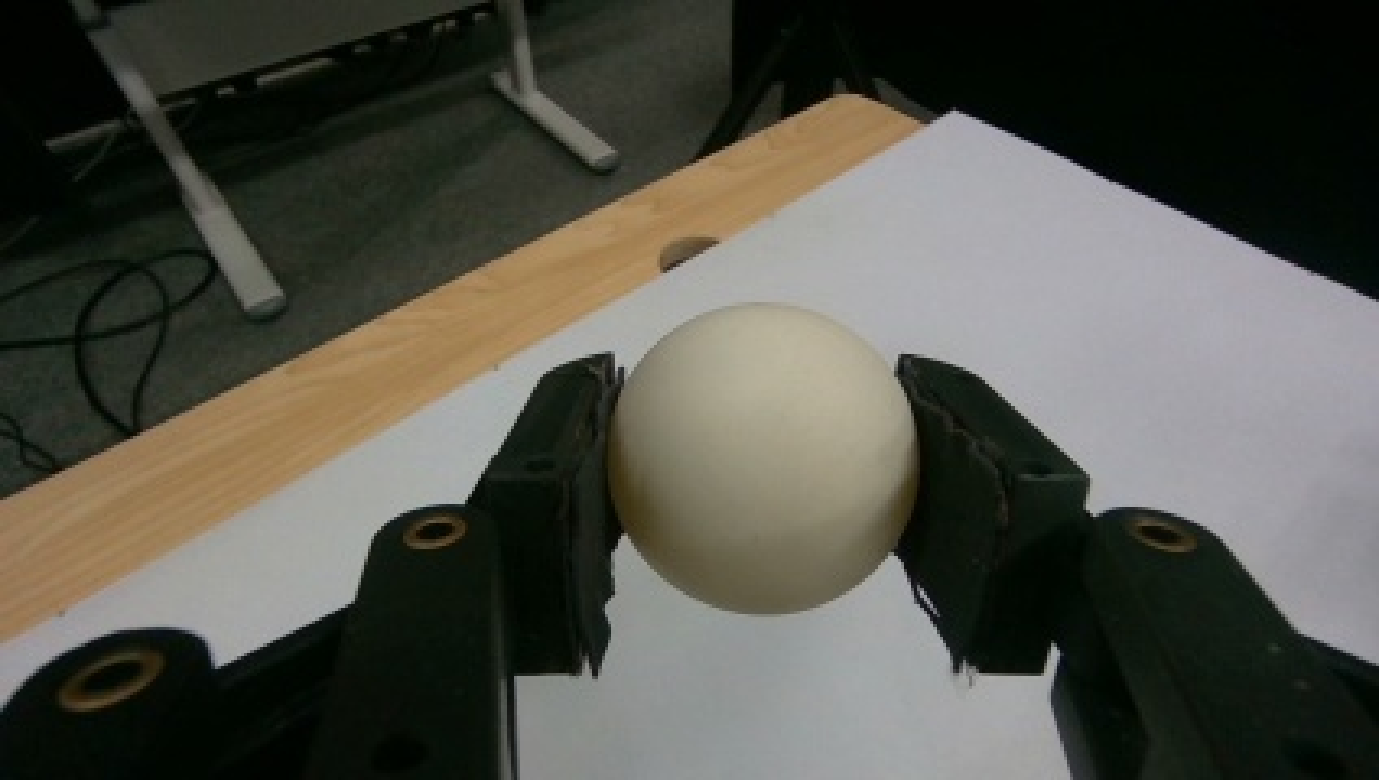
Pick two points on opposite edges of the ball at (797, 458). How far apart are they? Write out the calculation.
True size ≈ 4.0 cm
Edge pixels: (609, 458), (918, 458)
Apparent size = 918 - 609 = 309 px
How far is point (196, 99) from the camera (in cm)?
165.2
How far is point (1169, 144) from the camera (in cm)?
80.4
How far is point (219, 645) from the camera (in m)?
0.266
